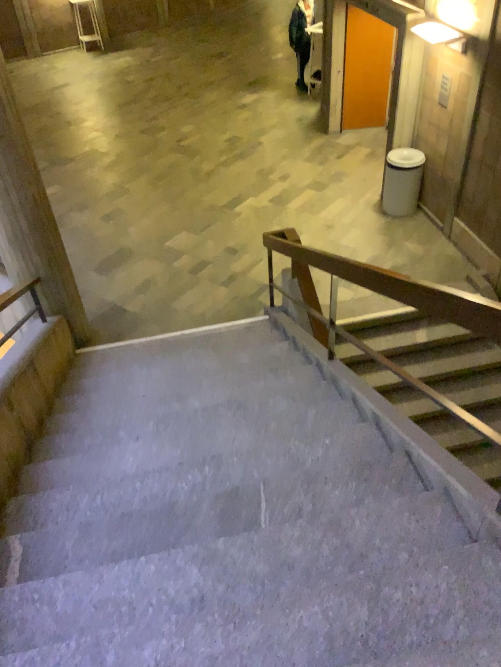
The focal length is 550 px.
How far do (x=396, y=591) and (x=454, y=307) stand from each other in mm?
992

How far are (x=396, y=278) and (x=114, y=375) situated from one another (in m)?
2.62

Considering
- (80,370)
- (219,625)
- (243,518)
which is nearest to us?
(219,625)

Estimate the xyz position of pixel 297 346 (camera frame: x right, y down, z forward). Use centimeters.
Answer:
(38, 16, 442)

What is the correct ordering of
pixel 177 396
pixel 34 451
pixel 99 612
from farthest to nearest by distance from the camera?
pixel 177 396 > pixel 34 451 > pixel 99 612

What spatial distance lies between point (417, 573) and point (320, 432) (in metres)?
1.14

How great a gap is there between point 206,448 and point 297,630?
4.40 feet

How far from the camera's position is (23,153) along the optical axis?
4434mm

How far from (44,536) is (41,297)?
302 cm

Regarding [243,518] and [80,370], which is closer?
[243,518]

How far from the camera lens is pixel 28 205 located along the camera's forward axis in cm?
464

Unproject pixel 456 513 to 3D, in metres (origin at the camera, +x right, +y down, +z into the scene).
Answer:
(0.80, 0.73, 2.15)

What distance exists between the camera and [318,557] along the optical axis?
2.00 m

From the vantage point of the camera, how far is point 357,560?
195 cm

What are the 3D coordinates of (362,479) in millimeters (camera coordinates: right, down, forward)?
(504, 682, 2467)

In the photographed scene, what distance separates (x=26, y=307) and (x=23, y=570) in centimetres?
240

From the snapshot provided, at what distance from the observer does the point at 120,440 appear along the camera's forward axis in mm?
3219

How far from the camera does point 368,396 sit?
9.94 ft

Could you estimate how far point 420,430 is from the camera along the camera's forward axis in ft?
8.55

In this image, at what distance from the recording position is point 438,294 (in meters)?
2.09

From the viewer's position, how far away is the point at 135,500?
256 centimetres

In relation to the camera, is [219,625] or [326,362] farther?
[326,362]
